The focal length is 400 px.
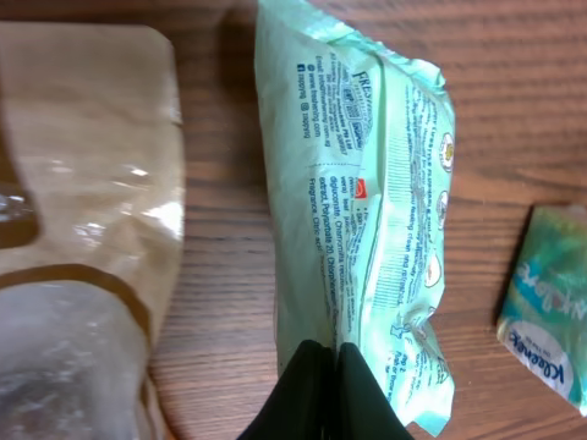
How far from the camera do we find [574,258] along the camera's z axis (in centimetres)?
15.1

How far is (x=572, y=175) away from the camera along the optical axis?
0.552 ft

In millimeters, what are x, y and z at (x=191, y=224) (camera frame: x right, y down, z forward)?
(-37, 2, 150)

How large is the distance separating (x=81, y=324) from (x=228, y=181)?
0.218 ft

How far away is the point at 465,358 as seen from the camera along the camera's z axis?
20.5 centimetres

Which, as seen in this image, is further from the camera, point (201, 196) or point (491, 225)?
point (491, 225)

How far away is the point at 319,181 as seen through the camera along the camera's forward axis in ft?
0.285

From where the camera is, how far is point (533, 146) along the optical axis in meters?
0.159

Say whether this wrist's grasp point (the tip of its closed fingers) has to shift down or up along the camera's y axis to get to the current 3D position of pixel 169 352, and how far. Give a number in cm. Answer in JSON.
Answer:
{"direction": "down", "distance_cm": 2.2}

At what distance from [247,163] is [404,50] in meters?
0.068

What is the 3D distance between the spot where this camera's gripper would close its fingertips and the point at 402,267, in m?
0.034

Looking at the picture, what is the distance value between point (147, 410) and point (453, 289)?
141mm

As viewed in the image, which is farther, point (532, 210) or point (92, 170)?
point (532, 210)

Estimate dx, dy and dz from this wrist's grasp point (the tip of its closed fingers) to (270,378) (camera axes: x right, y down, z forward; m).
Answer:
(-0.018, 0.040, 0.092)

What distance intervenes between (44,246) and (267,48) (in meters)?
0.089

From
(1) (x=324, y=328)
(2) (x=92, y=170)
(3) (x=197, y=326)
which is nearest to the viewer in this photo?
(1) (x=324, y=328)

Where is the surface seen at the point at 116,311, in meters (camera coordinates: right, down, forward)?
(-0.059, 0.030, 0.137)

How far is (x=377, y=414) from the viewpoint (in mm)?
60

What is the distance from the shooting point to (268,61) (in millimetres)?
94

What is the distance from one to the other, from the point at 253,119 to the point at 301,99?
0.171ft

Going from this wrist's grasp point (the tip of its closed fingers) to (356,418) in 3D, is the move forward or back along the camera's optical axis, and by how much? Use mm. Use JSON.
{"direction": "back", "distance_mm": 36}

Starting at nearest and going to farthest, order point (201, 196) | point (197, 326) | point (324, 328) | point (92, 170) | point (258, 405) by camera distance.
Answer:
point (324, 328) → point (92, 170) → point (201, 196) → point (197, 326) → point (258, 405)

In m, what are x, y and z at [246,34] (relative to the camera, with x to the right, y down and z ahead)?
(-0.015, -0.059, 0.127)

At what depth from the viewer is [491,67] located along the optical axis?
14.2 centimetres

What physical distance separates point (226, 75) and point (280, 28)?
0.138 feet

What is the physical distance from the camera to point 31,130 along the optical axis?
0.375 feet

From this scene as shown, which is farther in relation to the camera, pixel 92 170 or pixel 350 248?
pixel 92 170
